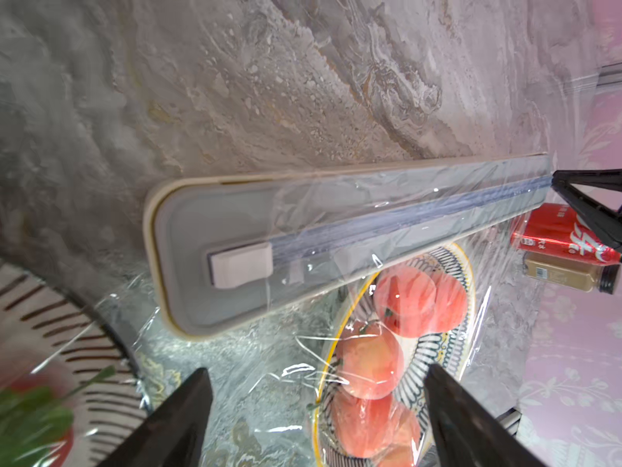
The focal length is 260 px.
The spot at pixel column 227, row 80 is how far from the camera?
The photo places the spot at pixel column 227, row 80 at a depth of 13.9 cm.
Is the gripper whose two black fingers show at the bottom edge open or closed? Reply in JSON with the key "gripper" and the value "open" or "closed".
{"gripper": "open"}
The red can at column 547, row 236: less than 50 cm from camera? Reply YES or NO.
YES
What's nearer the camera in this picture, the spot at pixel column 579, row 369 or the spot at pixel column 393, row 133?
Of the spot at pixel column 393, row 133 and the spot at pixel column 579, row 369, the one nearer the lens is the spot at pixel column 393, row 133.
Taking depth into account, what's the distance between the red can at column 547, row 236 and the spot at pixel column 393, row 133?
The red can at column 547, row 236 and the spot at pixel column 393, row 133 are 27.5 cm apart.
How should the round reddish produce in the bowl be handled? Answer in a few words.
Gently, to avoid bruising it.
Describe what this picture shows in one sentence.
A long grey box with a pale rim and a small white slider lies on a marbled surface under clear plastic film, near a bowl of round reddish produce, a red can and a small jar, with black gripper fingers at the bottom edge.
